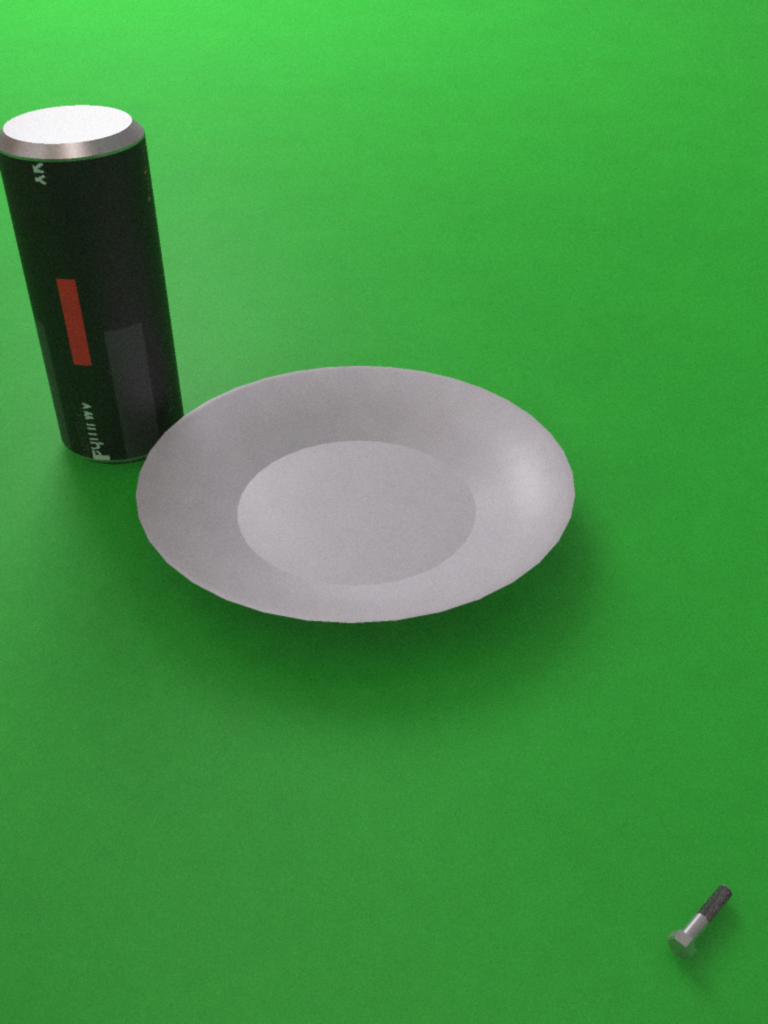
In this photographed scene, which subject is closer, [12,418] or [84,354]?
[84,354]

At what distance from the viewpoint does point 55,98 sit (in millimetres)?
862

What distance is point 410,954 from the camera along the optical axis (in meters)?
0.257

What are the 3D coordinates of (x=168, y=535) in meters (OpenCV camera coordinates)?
(-0.077, 0.008, 0.362)

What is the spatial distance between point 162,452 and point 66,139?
4.69 inches

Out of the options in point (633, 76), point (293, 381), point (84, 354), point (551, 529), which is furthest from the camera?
point (633, 76)

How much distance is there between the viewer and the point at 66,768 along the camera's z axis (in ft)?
0.993

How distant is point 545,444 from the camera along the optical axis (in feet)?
1.335

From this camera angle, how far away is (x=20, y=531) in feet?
1.289

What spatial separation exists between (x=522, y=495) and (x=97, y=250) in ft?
0.599

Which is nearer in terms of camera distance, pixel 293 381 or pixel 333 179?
pixel 293 381

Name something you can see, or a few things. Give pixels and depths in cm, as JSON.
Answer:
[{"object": "bolt", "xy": [698, 923], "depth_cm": 25.8}, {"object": "plate", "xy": [355, 494], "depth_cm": 40.6}]

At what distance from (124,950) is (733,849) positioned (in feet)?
0.544

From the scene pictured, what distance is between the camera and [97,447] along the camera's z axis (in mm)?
419

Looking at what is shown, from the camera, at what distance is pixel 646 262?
595mm

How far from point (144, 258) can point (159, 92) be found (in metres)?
0.571

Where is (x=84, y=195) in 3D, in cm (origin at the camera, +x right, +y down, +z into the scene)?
(-10.5, -11.1, 35.6)

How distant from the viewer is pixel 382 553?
0.376 metres
